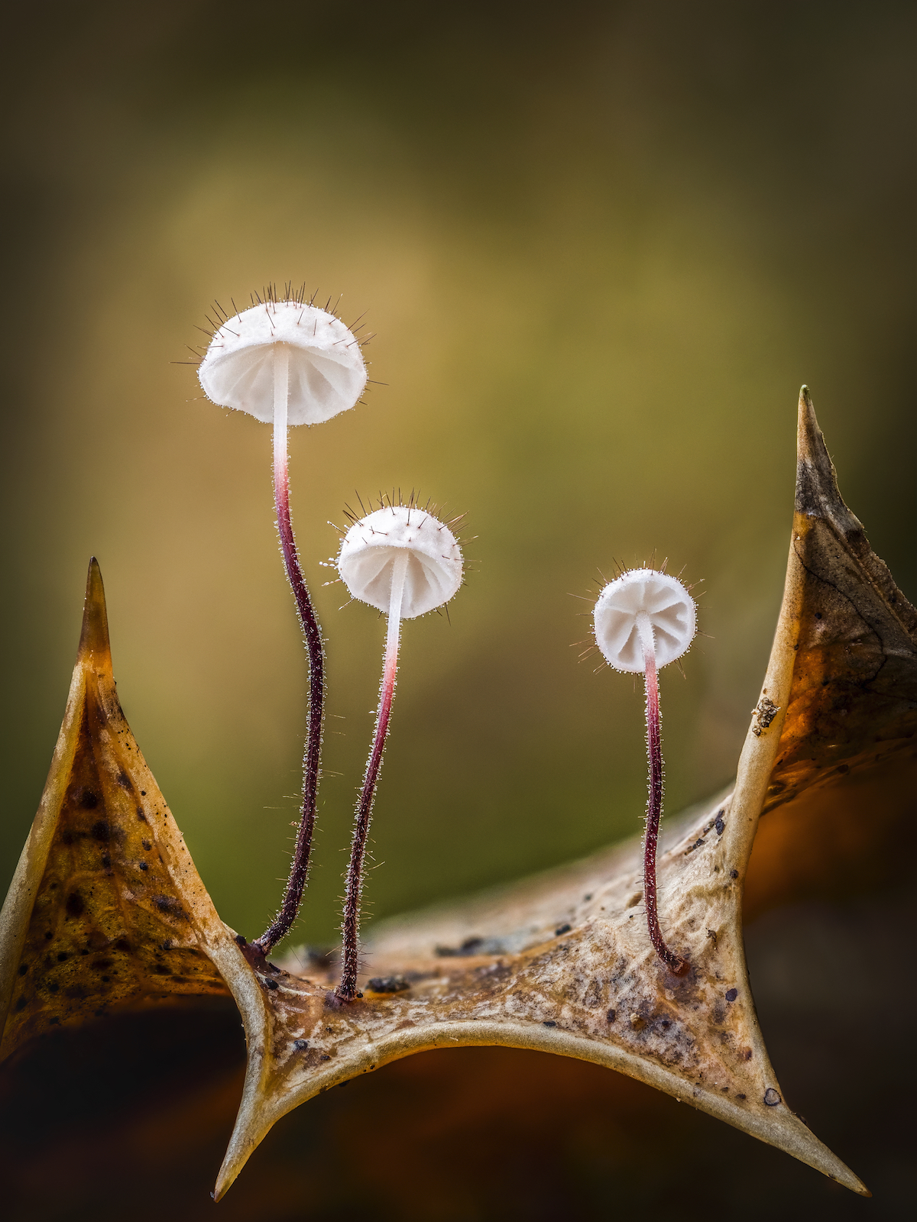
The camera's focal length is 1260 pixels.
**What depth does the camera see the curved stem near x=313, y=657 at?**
3.3 cm.

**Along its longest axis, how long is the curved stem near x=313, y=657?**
1.5 cm.

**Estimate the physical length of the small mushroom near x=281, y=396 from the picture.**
1.8 cm.

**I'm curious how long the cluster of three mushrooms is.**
2.1 cm.

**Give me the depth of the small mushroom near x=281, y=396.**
3.4 cm.

